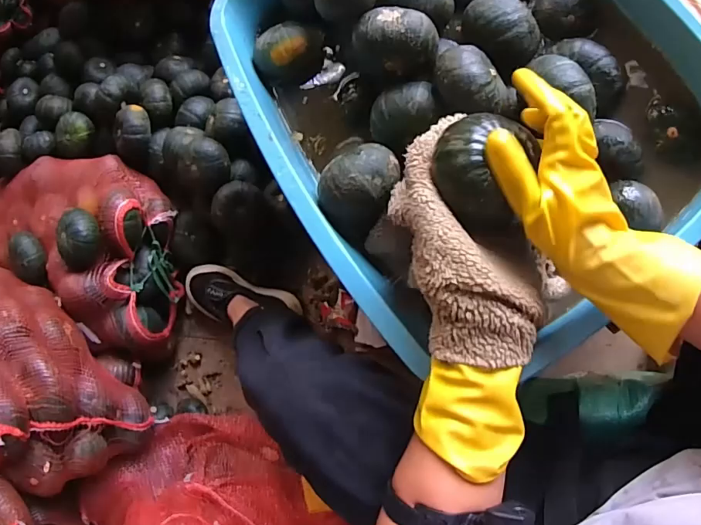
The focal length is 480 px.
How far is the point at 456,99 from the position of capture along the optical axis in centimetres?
43.5

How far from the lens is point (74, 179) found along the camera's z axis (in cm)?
77.2

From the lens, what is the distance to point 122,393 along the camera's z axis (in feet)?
2.283

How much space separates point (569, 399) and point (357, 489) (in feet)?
0.845

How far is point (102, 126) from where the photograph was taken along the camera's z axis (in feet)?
2.649

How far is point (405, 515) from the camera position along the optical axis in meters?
0.327

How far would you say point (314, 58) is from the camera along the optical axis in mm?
580

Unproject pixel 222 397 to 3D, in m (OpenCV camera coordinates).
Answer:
(-0.241, 0.253, 0.835)

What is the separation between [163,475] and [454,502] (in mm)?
602

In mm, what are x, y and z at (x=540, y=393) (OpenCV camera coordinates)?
(207, 156, 497)

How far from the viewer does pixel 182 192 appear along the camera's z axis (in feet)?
2.597

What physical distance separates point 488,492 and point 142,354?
0.648 meters

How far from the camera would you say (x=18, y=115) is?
0.817 meters

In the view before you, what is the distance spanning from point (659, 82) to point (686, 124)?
7.5 centimetres

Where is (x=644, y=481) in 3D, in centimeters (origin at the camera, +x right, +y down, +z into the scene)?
(22.4, 19.5, 30.7)

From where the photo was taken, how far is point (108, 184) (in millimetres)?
767
